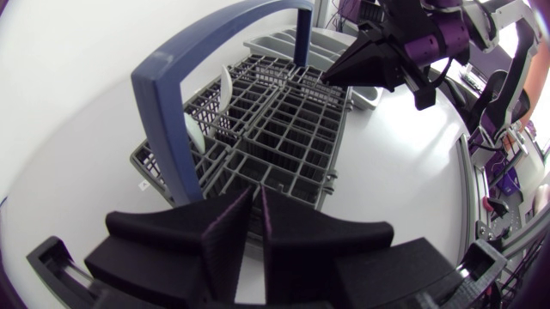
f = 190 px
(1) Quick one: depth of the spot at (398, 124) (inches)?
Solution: 14 inches
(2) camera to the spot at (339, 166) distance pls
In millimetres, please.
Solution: 285 millimetres
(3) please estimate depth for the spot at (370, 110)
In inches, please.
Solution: 15 inches
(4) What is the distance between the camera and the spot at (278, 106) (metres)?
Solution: 0.18 metres
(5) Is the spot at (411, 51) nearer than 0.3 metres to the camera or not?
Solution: Yes
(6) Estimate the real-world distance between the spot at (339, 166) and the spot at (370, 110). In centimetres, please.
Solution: 19 centimetres
